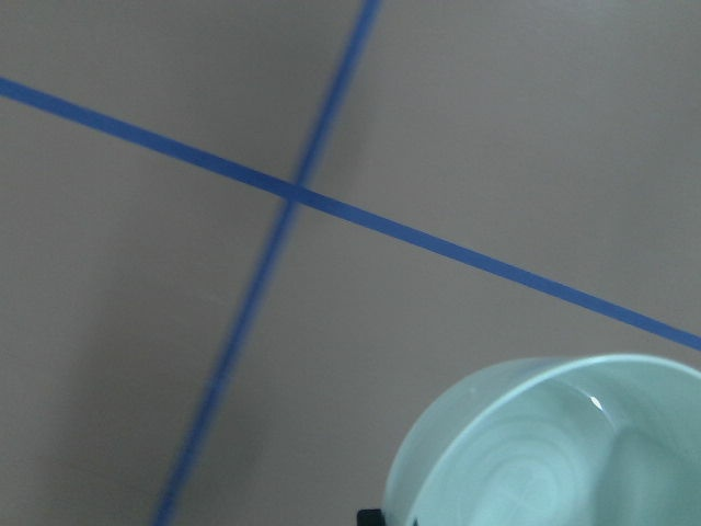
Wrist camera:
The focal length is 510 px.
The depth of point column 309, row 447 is 0.346 metres.
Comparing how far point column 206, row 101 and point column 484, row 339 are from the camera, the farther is point column 484, row 339.
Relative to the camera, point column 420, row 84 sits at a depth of 0.317 metres.
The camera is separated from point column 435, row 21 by 0.312 metres.
